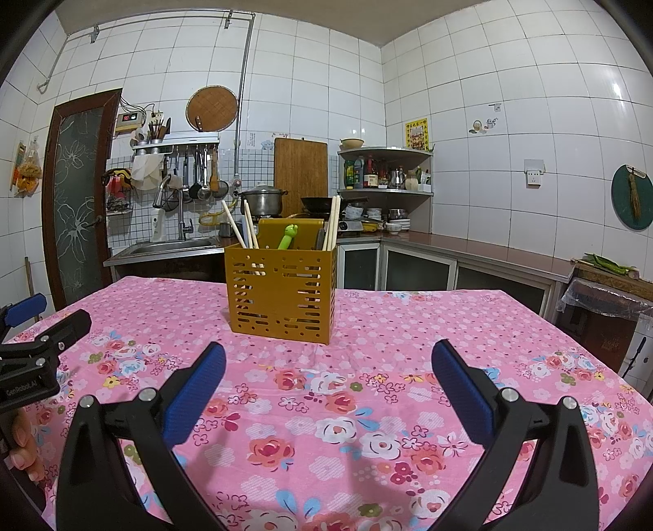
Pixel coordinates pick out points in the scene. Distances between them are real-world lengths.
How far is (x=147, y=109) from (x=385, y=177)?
185.7 centimetres

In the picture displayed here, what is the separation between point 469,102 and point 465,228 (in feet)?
3.104

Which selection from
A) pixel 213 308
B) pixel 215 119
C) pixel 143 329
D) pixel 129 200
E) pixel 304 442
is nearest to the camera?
pixel 304 442

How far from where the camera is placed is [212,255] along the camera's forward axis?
114.8 cm

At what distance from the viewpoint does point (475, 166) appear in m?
1.396

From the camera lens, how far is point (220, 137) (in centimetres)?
141.3

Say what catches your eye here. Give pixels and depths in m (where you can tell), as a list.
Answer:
- lined bin [603, 314]
- green frog-handled utensil [287, 237]: 0.372 m

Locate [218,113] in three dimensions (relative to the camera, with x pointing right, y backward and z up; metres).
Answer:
(-0.738, -1.346, 1.046)

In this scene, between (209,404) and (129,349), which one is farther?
(129,349)

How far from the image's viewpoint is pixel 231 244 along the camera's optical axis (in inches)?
47.25

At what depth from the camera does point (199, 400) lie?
7.6cm

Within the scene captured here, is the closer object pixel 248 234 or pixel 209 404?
pixel 209 404

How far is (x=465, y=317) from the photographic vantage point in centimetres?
40.7

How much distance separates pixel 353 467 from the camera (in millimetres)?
149

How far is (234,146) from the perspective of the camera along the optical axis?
1.477 meters

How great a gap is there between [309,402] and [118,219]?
1717 mm

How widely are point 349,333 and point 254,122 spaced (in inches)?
66.75

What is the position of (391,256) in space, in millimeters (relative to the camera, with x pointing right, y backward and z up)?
(383, -1470, 72)
